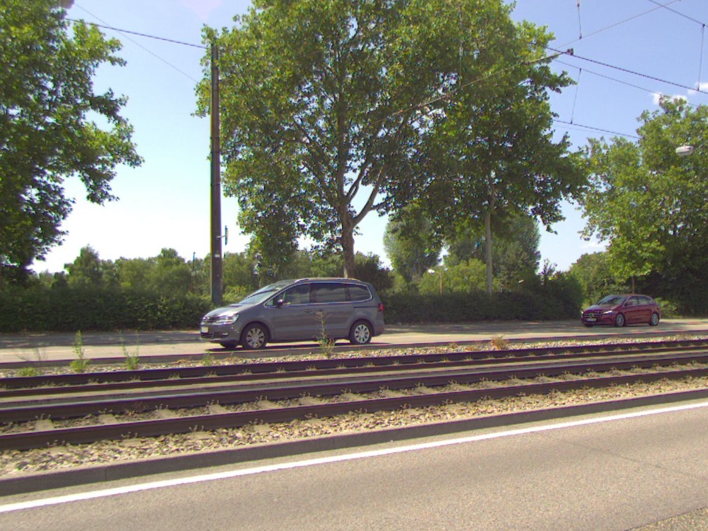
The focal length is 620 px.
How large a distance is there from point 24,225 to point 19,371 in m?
13.7

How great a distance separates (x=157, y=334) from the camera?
64.9 ft

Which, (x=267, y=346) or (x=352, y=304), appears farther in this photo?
(x=352, y=304)

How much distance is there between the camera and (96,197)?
2258 cm

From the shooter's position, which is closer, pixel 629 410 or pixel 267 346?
pixel 629 410

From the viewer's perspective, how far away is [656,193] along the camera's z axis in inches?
1925

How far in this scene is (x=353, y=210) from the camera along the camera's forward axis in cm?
3407

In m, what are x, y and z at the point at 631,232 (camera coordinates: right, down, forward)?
(18.32, -2.09, 41.18)

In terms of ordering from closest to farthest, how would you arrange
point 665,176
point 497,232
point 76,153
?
point 76,153 → point 497,232 → point 665,176

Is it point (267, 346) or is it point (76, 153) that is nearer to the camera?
point (267, 346)

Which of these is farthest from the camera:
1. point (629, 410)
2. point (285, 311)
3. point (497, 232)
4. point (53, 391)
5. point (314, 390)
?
point (497, 232)

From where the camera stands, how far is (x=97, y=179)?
24953 mm

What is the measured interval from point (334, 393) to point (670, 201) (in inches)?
1567

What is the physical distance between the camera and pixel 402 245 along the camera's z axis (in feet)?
111

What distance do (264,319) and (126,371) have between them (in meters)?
4.59

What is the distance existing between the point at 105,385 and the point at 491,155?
27.8m

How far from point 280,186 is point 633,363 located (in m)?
19.7

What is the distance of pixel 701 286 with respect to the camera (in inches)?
1789

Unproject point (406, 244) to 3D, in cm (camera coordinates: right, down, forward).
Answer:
(283, -111, 3351)

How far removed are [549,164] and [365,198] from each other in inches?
367

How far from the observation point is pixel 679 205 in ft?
136

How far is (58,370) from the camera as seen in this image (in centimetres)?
991

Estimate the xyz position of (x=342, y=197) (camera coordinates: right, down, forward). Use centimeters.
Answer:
(-53, -299, 2846)
